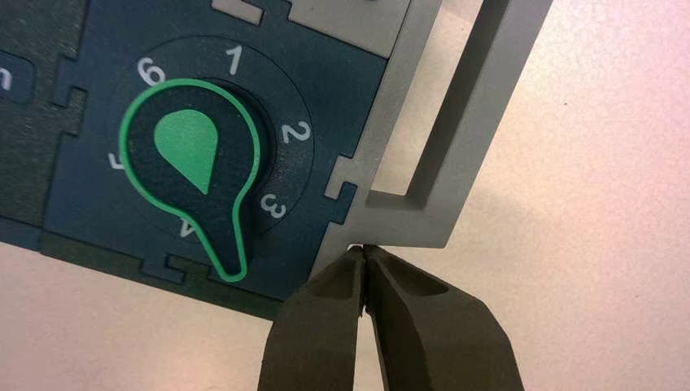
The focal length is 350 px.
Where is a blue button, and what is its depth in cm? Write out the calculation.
Position in the image: (18, 72)
Opposite edges: (17, 57), (17, 102)
Span in pixels = 102 - 57 = 45 px
Physical span: about 1.4 cm
Depth = focal length * physical span / span in pixels = 350 * 1.4 / 45 = 10.9 cm
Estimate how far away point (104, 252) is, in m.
0.128
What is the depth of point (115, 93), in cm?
11.5
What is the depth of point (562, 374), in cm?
25.1
